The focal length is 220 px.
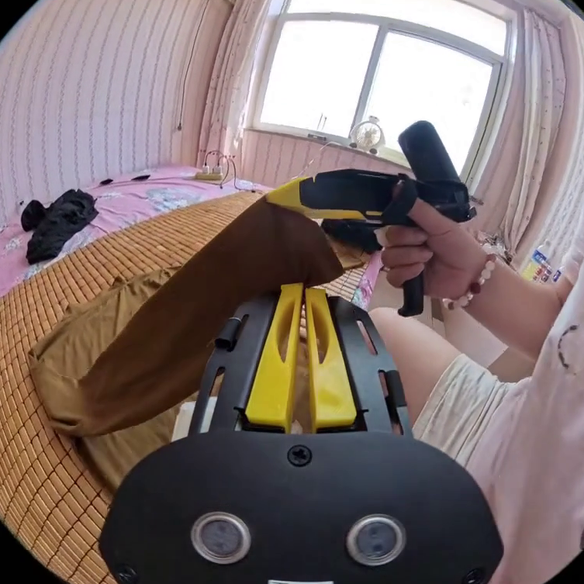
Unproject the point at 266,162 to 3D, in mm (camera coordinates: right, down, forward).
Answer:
(-240, -1121, 1693)

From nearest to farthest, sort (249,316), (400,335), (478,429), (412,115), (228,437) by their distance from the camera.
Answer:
(228,437)
(249,316)
(478,429)
(400,335)
(412,115)

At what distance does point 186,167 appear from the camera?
1476 mm

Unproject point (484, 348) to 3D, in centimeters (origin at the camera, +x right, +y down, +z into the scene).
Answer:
(96.1, 30.1, 80.9)

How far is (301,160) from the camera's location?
5.128 feet

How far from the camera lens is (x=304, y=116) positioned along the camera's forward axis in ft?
4.881

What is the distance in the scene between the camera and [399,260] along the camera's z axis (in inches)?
6.56

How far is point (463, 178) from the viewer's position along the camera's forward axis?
120.2cm

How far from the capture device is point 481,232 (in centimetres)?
118.9

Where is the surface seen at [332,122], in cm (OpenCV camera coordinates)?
(30.6, -137.8, 143.2)

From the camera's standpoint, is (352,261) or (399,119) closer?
(352,261)

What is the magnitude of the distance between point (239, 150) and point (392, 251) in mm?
2080

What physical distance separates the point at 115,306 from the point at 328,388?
0.509 m

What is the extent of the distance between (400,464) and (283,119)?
219.1cm

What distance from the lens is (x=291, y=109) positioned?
1.491m

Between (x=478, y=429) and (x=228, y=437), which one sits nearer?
(x=228, y=437)

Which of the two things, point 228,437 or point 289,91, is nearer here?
point 228,437

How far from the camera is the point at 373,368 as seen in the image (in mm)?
74

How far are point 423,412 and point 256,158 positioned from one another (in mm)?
2054

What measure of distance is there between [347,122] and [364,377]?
6.387 ft

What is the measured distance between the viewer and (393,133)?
127.9 cm

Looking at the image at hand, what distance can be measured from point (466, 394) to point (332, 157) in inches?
66.98

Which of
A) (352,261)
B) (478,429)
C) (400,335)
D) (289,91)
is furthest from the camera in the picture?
(289,91)
